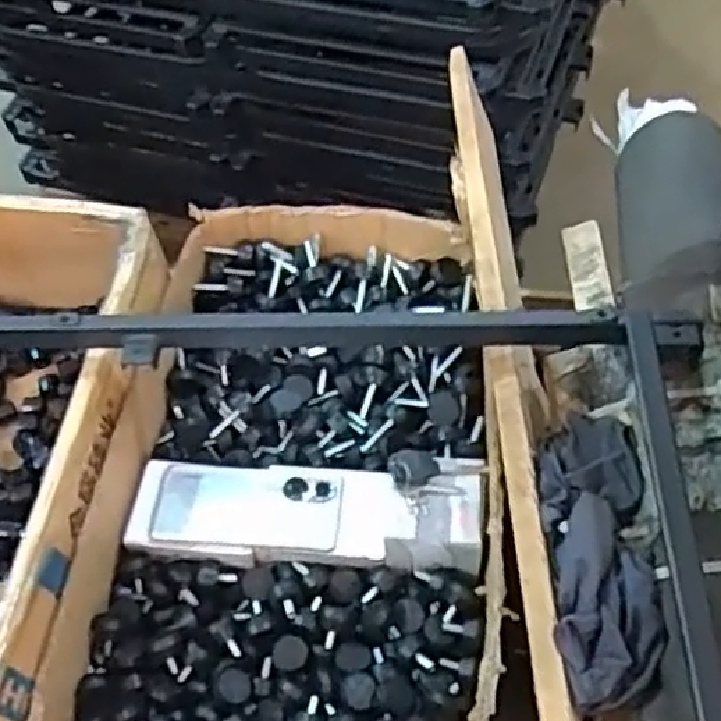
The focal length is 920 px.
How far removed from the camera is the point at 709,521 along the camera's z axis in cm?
65.5

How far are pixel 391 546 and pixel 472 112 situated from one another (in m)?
0.480

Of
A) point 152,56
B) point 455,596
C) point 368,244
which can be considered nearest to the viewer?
point 455,596

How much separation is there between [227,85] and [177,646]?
109.3cm

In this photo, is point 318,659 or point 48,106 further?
point 48,106

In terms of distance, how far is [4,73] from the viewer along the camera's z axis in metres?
1.789

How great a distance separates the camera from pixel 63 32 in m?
1.686

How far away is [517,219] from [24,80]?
98.4 centimetres

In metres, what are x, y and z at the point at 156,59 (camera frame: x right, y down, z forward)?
(-0.359, -0.531, 1.633)

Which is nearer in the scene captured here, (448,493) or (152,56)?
(448,493)

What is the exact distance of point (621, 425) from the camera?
735mm

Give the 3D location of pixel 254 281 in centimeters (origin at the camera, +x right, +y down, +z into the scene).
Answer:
(-11.2, -8.3, 97.5)

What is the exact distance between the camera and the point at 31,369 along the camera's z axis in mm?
993

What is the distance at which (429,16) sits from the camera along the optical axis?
1.362 metres

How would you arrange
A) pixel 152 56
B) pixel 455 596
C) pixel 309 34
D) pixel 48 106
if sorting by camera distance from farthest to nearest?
pixel 48 106 → pixel 152 56 → pixel 309 34 → pixel 455 596

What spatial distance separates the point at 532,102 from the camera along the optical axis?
1409mm

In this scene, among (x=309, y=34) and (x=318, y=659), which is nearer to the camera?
(x=318, y=659)

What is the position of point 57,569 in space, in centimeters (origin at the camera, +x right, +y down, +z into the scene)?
(-23.5, 16.3, 72.0)

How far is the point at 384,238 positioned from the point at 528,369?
227 mm

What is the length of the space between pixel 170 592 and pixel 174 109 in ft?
3.669

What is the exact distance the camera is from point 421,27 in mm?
1384

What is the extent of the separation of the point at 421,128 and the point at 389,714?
3.389 ft

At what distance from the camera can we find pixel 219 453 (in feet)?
2.908
